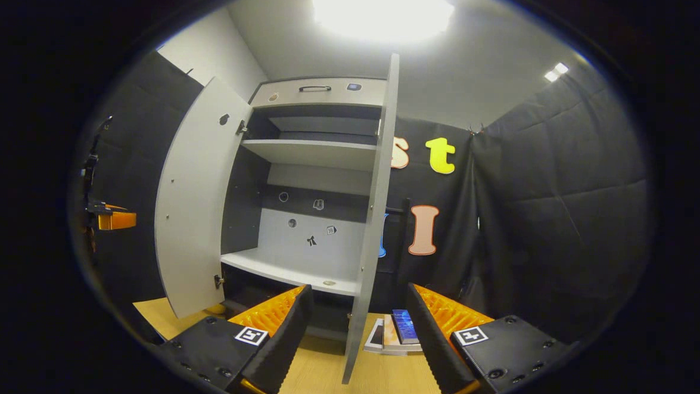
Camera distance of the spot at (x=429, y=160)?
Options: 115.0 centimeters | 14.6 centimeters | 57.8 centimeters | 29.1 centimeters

115.0 centimeters

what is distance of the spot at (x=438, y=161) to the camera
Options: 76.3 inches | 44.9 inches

44.9 inches

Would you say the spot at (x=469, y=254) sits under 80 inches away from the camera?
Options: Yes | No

Yes

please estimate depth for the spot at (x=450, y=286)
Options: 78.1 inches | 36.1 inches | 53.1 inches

36.1 inches

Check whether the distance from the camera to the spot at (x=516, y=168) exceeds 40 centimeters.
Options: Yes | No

Yes

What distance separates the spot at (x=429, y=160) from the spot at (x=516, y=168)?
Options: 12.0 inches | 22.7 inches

22.7 inches

